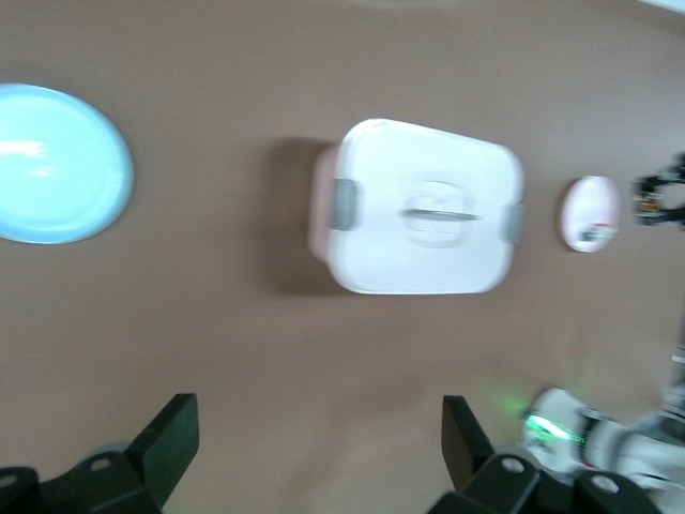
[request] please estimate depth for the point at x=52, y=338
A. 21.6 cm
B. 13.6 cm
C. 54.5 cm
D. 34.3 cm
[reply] C
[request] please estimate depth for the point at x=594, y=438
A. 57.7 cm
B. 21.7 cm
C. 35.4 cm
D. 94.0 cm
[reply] D
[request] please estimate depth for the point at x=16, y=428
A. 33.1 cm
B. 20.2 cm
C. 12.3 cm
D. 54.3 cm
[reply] D
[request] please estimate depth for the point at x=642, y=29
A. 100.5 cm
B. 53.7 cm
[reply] A
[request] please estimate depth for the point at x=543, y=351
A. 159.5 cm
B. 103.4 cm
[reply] B
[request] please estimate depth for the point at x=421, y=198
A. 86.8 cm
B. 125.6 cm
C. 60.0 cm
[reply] C
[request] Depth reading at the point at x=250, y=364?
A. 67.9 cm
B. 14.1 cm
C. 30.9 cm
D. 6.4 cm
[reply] A
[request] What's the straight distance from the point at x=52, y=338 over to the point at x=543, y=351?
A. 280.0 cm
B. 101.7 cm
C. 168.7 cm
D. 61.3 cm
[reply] B
